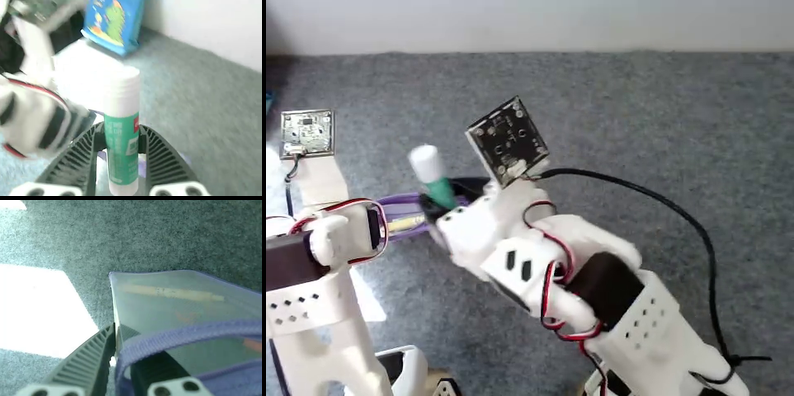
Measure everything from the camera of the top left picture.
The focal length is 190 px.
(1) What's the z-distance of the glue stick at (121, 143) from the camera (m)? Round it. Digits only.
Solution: 0.12
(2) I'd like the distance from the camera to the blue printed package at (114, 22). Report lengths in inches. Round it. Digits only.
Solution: 21
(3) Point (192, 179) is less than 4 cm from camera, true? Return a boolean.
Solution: False
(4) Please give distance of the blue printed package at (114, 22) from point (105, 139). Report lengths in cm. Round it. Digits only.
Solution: 47
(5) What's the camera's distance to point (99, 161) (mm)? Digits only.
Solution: 365
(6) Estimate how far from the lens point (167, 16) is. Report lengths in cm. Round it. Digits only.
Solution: 52
